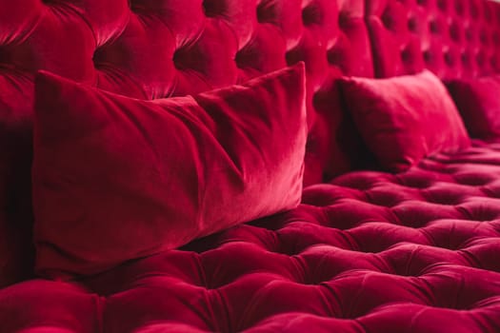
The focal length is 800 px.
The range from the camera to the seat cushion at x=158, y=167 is 123cm.
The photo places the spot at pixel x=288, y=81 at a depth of 151cm.
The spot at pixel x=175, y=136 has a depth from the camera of 128cm.
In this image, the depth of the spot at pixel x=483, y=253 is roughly 128cm.
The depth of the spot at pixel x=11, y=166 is 127cm.
